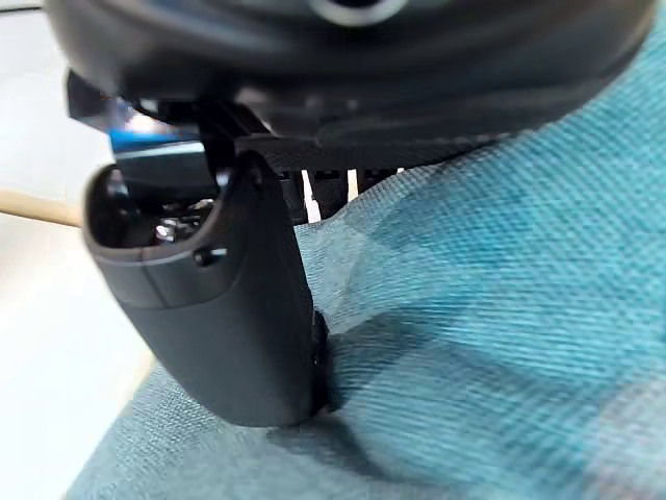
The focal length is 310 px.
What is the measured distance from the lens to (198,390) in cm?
6.5

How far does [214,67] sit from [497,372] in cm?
6.4

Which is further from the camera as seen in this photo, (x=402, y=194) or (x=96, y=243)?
(x=402, y=194)

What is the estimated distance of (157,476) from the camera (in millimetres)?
89

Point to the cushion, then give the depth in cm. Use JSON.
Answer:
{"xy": [500, 313], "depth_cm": 5.8}

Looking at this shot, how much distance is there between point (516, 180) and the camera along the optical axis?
0.066 meters

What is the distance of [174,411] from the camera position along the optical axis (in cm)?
10.6

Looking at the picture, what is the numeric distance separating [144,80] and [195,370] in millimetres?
50

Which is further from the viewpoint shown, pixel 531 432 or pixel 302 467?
pixel 302 467

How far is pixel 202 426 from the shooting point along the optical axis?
9.7 cm

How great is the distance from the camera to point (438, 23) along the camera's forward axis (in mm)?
39

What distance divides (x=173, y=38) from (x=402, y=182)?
2.56 inches

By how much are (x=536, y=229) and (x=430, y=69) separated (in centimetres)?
3.8

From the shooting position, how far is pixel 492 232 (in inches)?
2.61

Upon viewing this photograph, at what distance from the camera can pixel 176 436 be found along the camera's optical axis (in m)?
0.098

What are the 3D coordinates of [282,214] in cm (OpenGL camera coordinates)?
(-1.2, 0.9, -6.4)

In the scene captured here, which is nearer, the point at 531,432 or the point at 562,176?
the point at 531,432

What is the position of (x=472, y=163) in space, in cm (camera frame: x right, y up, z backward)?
(3.1, 2.2, -7.4)
